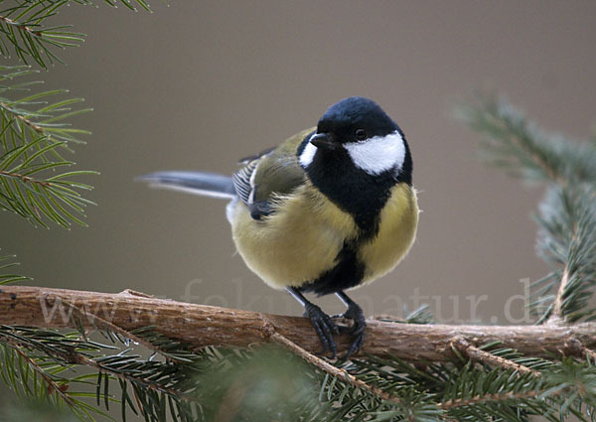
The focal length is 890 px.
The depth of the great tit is 29 centimeters.
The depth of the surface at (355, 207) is 29 centimeters.
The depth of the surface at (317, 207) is 29 centimeters.
